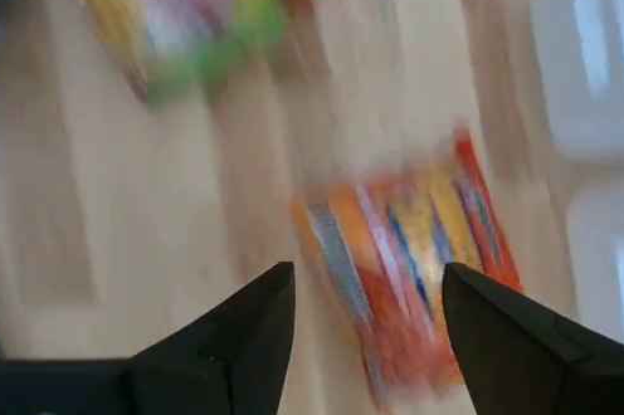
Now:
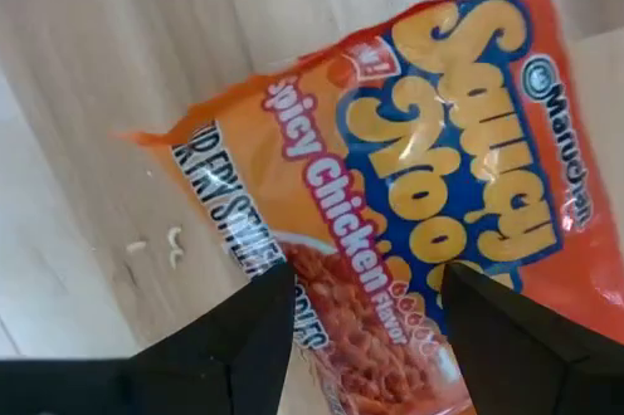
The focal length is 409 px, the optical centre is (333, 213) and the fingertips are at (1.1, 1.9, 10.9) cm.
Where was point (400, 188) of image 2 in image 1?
[415, 246]
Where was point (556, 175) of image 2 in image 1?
[484, 243]
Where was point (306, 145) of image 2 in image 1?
[373, 221]
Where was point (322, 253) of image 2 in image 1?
[376, 273]
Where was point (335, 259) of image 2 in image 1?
[381, 277]
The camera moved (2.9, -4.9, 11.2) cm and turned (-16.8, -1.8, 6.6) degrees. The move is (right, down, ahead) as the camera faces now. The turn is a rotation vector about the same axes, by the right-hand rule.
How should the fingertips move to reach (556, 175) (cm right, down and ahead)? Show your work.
Same point in image 1: (484, 243)
Lens distortion: small
With the camera's turn undone = (484, 243) rotated by (16.8, 1.8, -6.6) degrees = (499, 102)
Parallax in y = 102 − 175 = -73 px
Pixels from centre = 102 − 213 = -111 px
Depth = (focal length × move down − pixels from centre × move ahead) ÷ parallax = (409 × (-4.9) − (-111) × 11.2) ÷ (-73) = (-2004.1 − (-1243.2)) ÷ (-73) = -760.9 ÷ (-73) = 10.4 cm
Right of the camera = (x − centre x) × depth ÷ focal length = (556 − 333) × 10.4 ÷ 409 = 5.7 cm
Down from the camera = (y − centre y) × depth ÷ focal length = (175 − 213) × 10.4 ÷ 409 = -1.0 cm
Offset = (right, down, depth) − fingertips = (5.7, -1.0, 10.4) − (1.1, 1.9, 10.9) = (4.6, -2.9, -0.5) cm
Would closing now pinch that exact spot? no
